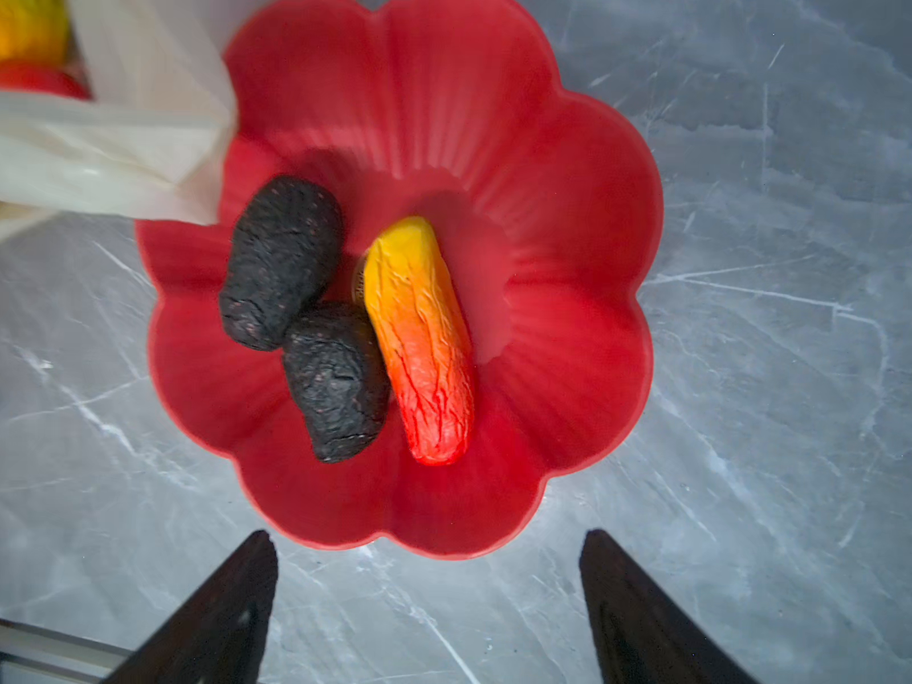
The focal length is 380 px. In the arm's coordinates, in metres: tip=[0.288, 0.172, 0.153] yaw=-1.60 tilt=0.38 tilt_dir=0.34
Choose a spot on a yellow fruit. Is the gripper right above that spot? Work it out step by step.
Yellow fruit: at (0, 29)
Spot straight below the gripper: (457, 415)
Error right in the picture ≈ -0.245 m
Error up in the picture ≈ 0.187 m
Picture right, in the arm's axes = (cos(yaw), sin(yaw)) = (cos(-1.60), sin(-1.60)) = (-0.029, -1.000)
Picture up, in the arm's axes = (-sin(yaw), cos(yaw)) = (1.000, -0.029)
Move = error right × picture right + error up × picture up = -0.245 × (-0.029, -1.000) + 0.187 × (1.000, -0.029) = (0.194, 0.240) m
New position = tip + move = (0.288, 0.172) + (0.194, 0.240) = (0.482, 0.412) m
Length of the move = √(0.194² + 0.240²) = 0.309 m
Lined up (within 0.02 m)? 0.309 ≥ 0.02, so no
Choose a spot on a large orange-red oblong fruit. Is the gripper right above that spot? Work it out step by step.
Large orange-red oblong fruit: at (410, 300)
Spot straight below the gripper: (457, 415)
Error right in the picture ≈ -0.024 m
Error up in the picture ≈ 0.053 m
Picture right, in the arm's axes = (cos(yaw), sin(yaw)) = (cos(-1.60), sin(-1.60)) = (-0.029, -1.000)
Picture up, in the arm's axes = (-sin(yaw), cos(yaw)) = (1.000, -0.029)
Move = error right × picture right + error up × picture up = -0.024 × (-0.029, -1.000) + 0.053 × (1.000, -0.029) = (0.054, 0.022) m
New position = tip + move = (0.288, 0.172) + (0.054, 0.022) = (0.342, 0.194) m
Length of the move = √(0.054² + 0.022²) = 0.058 m
Lined up (within 0.02 m)? 0.058 ≥ 0.02, so no
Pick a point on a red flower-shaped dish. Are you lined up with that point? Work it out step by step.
Red flower-shaped dish: at (410, 103)
Spot straight below the gripper: (457, 415)
Error right in the picture ≈ -0.026 m
Error up in the picture ≈ 0.146 m
Picture right, in the arm's axes = (cos(yaw), sin(yaw)) = (cos(-1.60), sin(-1.60)) = (-0.029, -1.000)
Picture up, in the arm's axes = (-sin(yaw), cos(yaw)) = (1.000, -0.029)
Move = error right × picture right + error up × picture up = -0.026 × (-0.029, -1.000) + 0.146 × (1.000, -0.029) = (0.147, 0.022) m
New position = tip + move = (0.288, 0.172) + (0.147, 0.022) = (0.435, 0.194) m
Length of the move = √(0.147² + 0.022²) = 0.149 m
Lined up (within 0.02 m)? 0.149 ≥ 0.02, so no
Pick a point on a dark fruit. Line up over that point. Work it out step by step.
Dark fruit: at (338, 383)
Spot straight below the gripper: (457, 415)
Error right in the picture ≈ -0.056 m
Error up in the picture ≈ 0.016 m
Picture right, in the arm's axes = (cos(yaw), sin(yaw)) = (cos(-1.60), sin(-1.60)) = (-0.029, -1.000)
Picture up, in the arm's axes = (-sin(yaw), cos(yaw)) = (1.000, -0.029)
Move = error right × picture right + error up × picture up = -0.056 × (-0.029, -1.000) + 0.016 × (1.000, -0.029) = (0.018, 0.056) m
New position = tip + move = (0.288, 0.172) + (0.018, 0.056) = (0.306, 0.228) m
Length of the move = √(0.018² + 0.056²) = 0.059 m
Lined up to begin with (within 0.02 m)? 0.059 ≥ 0.02, so no
